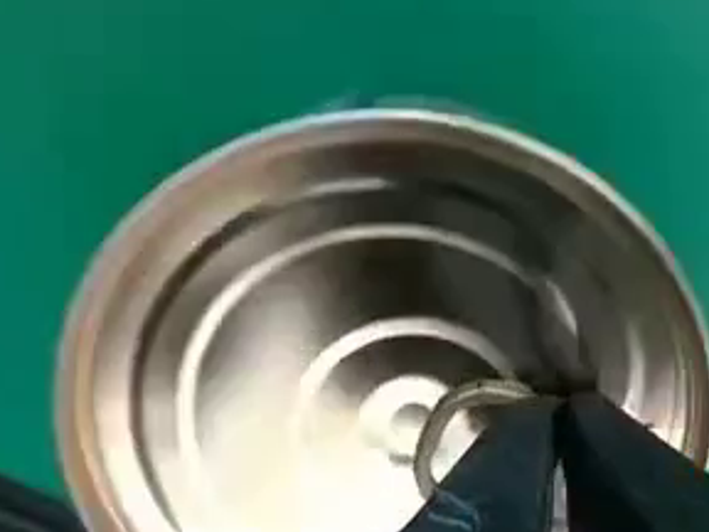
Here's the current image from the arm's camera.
the silver tin seen at (387, 378) → pixel (163, 454) length (inches):
1.4
the silver tin seen at (387, 378) range from camera (inches):
5.0
estimated 3D distance, pixel (240, 501) to pixel (269, 306) (inches):
1.3
depth of pixel (178, 466) (inches):
5.1
nearest pick (pixel (77, 523), pixel (496, 161)):
pixel (496, 161)
further back: pixel (636, 461) or pixel (240, 501):
pixel (240, 501)
pixel (163, 454) camera depth (inches):
5.1
